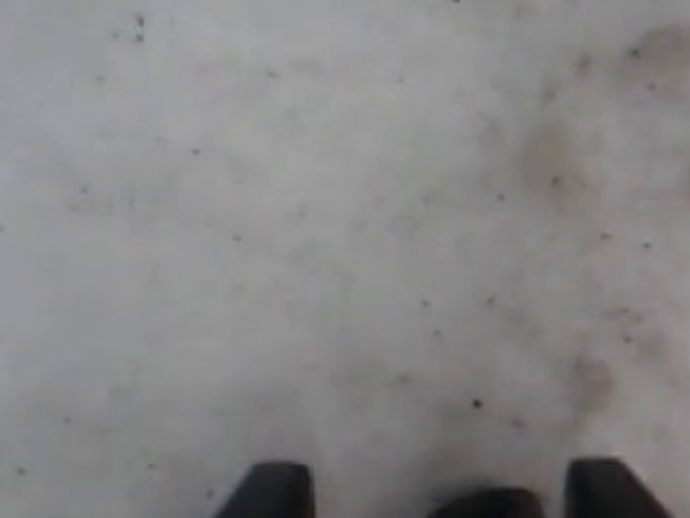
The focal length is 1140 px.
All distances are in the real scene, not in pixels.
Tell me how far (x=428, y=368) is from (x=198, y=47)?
0.179 ft

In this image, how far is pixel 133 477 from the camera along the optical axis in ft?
0.529

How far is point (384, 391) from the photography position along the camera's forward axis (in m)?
0.162

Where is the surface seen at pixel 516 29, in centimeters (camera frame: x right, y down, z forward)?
(2.4, -3.2, 15.8)

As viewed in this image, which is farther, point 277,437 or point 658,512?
point 277,437

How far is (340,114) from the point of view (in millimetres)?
158

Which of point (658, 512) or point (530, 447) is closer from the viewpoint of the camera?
point (658, 512)

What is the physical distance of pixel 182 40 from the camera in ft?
0.513

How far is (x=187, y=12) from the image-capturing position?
15.6 cm

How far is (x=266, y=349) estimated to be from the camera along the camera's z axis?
0.161 m

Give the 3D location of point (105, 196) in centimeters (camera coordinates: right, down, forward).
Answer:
(-3.2, -0.9, 15.8)

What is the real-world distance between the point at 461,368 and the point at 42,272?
0.059 m

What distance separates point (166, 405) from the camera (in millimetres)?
161

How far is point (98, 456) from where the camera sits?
0.528 feet

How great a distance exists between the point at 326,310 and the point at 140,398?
0.028 m

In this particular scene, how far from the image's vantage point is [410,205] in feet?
0.524

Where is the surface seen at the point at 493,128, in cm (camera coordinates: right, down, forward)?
(2.1, -1.8, 15.9)

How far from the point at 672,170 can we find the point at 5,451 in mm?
100

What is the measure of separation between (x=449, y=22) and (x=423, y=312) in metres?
0.041

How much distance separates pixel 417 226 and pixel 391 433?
0.030 metres
